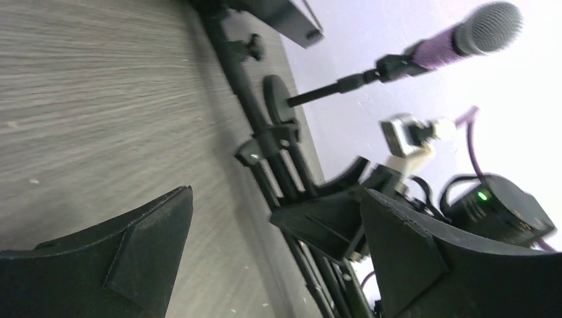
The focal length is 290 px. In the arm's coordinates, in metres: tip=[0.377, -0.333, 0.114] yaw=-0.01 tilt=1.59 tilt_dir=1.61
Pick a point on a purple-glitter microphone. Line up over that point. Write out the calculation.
Purple-glitter microphone: at (484, 34)
Where the gripper would land: (144, 233)
Gap right in the image ≈ 0.095 m
Gap up in the image ≈ 0.205 m
Image right, in the arm's axes = (cos(yaw), sin(yaw)) = (cos(-0.01), sin(-0.01)) = (1.000, -0.010)
Image up, in the arm's axes = (-sin(yaw), cos(yaw)) = (0.010, 1.000)
Move = gap right × image right + gap up × image up = 0.095 × (1.000, -0.010) + 0.205 × (0.010, 1.000) = (0.097, 0.204) m
Target = tip + move = (0.377, -0.333) + (0.097, 0.204) = (0.474, -0.129) m
Distance to move = √(0.097² + 0.204²) = 0.226 m
Already lined up (within 0.02 m)? 0.226 ≥ 0.02, so no
